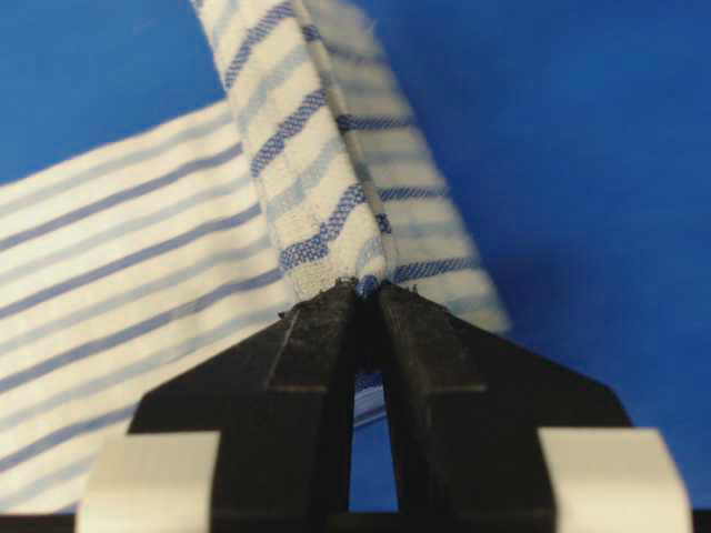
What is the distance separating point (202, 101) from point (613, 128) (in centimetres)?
14.9

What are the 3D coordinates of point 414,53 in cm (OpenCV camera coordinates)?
(2.4, -8.5, 27.6)

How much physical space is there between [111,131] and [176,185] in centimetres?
3.6

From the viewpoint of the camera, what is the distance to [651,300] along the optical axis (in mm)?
238

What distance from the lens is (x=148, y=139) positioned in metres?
0.261

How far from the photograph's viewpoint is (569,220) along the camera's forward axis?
249 mm

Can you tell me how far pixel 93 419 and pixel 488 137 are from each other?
0.544 ft

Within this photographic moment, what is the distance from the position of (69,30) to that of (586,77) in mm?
201

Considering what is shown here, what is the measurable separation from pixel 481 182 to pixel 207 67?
0.365 ft

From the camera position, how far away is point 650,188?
9.86 inches

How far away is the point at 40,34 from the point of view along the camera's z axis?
0.938 ft

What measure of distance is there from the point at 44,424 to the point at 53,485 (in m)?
0.020

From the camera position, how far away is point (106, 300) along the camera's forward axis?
241 millimetres

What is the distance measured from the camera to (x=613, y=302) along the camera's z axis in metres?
0.239

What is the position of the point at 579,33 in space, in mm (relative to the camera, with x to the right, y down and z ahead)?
(87, -92, 274)

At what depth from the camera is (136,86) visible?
0.889ft

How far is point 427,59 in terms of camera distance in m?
0.275

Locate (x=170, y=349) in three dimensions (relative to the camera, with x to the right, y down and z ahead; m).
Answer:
(-0.058, 0.023, 0.233)
